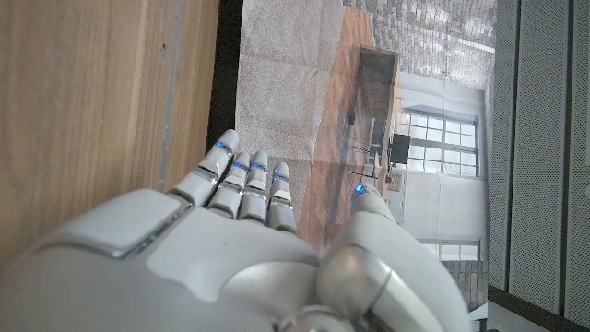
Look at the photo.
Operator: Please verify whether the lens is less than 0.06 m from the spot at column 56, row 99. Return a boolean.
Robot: False
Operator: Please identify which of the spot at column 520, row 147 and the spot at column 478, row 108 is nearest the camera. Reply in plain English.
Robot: Looking at the spot at column 520, row 147 and the spot at column 478, row 108, the camera sits closer to the spot at column 478, row 108.
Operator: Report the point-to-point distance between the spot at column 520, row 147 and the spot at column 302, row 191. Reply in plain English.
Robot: The Euclidean distance from the spot at column 520, row 147 to the spot at column 302, row 191 measures 1.325 m.
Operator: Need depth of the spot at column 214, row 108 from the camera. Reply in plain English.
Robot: In camera coordinates, the spot at column 214, row 108 has a depth of 0.508 m.
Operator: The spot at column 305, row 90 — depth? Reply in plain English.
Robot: The spot at column 305, row 90 appears at a camera distance of 0.518 m.
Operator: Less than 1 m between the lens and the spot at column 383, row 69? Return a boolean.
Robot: True
